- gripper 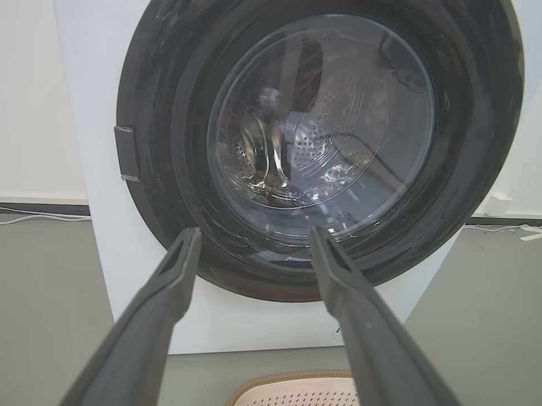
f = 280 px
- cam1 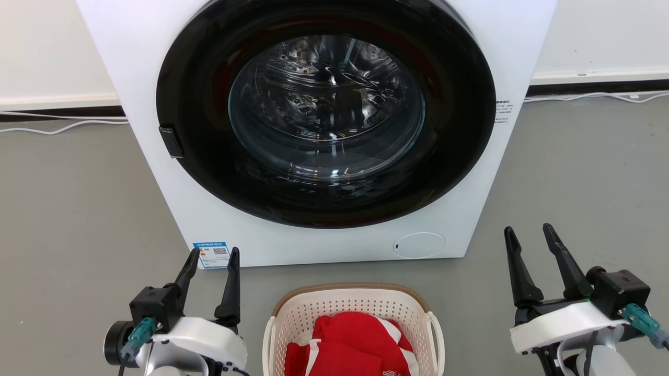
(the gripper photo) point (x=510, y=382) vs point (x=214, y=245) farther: point (x=510, y=382)
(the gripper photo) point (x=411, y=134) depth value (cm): 37
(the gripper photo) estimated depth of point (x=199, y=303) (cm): 44
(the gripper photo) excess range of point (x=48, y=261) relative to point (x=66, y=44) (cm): 40
